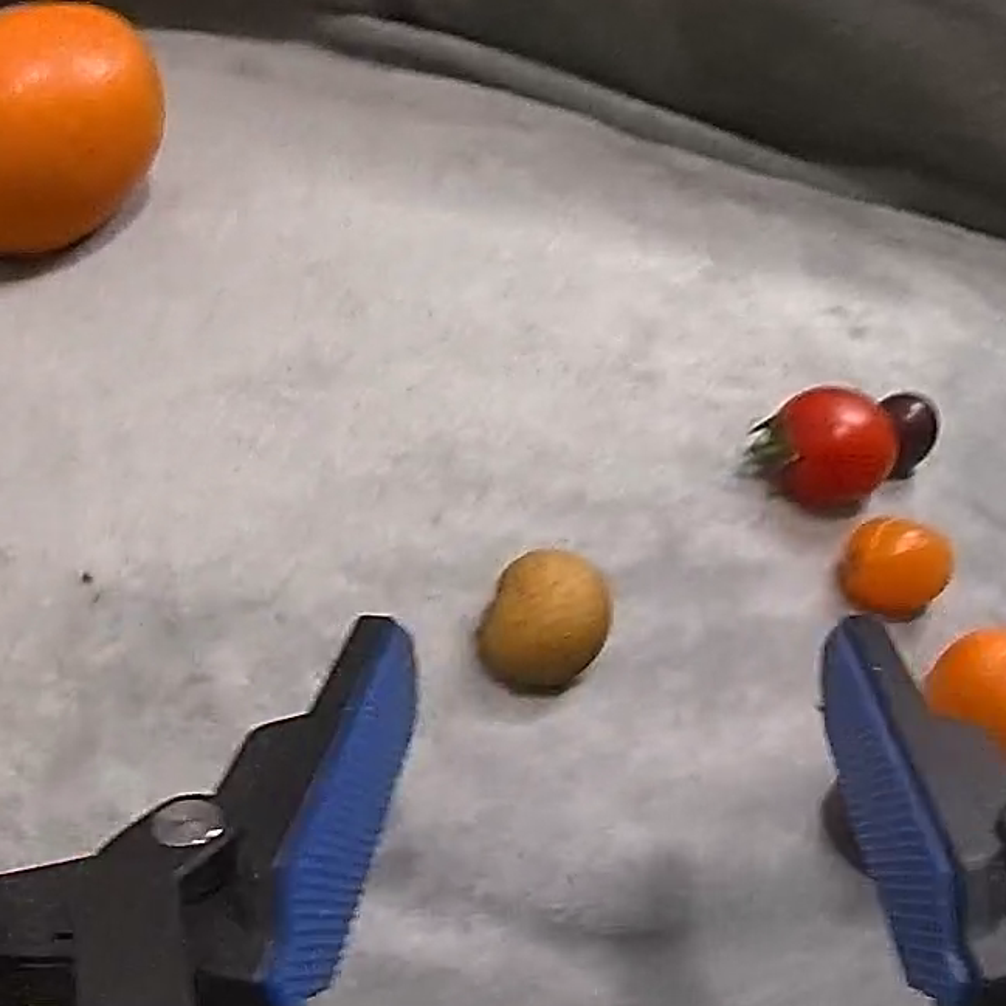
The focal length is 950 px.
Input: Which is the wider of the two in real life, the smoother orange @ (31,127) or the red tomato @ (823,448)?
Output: smoother orange
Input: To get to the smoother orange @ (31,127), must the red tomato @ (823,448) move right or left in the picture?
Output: left
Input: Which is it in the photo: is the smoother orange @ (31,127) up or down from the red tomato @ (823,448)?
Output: up
